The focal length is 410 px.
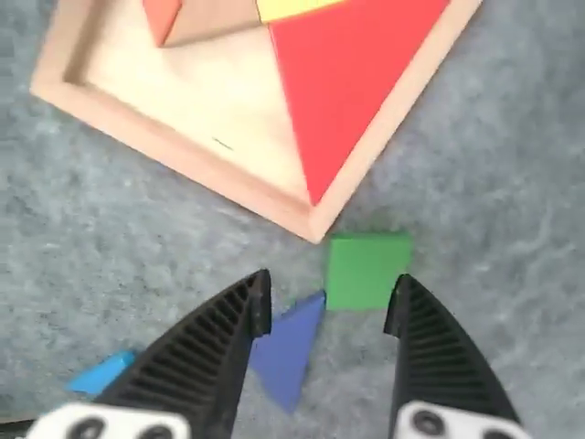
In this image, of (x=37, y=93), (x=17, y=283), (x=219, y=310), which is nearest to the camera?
(x=219, y=310)

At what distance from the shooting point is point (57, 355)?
196mm

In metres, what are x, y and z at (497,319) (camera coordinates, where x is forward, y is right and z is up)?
(0.199, 0.100, -0.050)

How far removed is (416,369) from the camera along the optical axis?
0.088 m

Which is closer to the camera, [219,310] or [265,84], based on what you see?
[219,310]

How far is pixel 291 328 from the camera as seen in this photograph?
188mm

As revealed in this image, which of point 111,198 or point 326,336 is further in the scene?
point 326,336

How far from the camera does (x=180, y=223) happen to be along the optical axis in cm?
17.5

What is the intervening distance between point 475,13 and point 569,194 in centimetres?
8.7

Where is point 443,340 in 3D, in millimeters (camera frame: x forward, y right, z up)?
(96, 36, -29)

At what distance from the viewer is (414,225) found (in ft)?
0.594

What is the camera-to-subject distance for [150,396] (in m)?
0.080

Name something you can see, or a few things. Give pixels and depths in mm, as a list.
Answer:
- green square (367,269): 181 mm
- wooden tray (175,158): 159 mm

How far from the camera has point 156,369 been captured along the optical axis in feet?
0.282

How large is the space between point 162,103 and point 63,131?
0.130 ft

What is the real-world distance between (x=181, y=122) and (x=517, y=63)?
131mm

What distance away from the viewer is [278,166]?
168 millimetres

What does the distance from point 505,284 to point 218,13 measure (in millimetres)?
168
